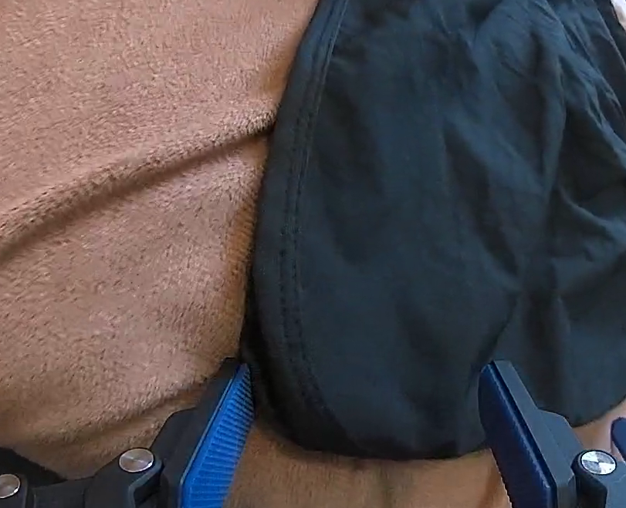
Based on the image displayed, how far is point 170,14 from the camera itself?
0.110 metres

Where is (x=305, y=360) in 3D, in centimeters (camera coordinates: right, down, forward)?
(-0.2, 2.4, 10.6)

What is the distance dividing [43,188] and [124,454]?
5.6 cm

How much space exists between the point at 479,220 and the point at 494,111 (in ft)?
0.162

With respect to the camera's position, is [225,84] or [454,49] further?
[454,49]

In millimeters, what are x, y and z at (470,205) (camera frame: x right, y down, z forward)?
(51, -16, 148)

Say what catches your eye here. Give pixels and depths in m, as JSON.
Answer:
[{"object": "orange bedspread", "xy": [11, 55], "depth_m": 0.084}]

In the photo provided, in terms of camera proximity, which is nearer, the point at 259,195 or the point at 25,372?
the point at 25,372

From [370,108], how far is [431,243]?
4.4cm

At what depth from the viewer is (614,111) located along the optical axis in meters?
0.250

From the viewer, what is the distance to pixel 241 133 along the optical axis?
117 mm

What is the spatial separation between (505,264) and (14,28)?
0.161 m

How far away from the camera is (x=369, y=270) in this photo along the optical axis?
0.401 ft

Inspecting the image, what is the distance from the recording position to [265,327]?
105mm

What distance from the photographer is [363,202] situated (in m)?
0.125

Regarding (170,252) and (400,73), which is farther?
(400,73)

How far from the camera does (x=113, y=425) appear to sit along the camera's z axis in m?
0.091

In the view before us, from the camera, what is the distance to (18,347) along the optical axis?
0.081 m
